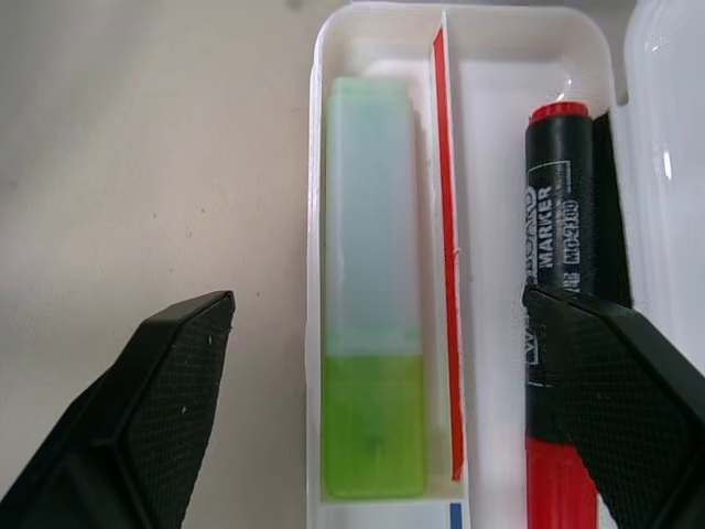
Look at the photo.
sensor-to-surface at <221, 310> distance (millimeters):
95
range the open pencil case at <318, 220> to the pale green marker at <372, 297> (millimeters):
27
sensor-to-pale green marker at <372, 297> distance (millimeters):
125
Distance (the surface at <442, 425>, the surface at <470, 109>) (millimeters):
99
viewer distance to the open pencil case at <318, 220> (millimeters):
127
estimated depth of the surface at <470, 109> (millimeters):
140
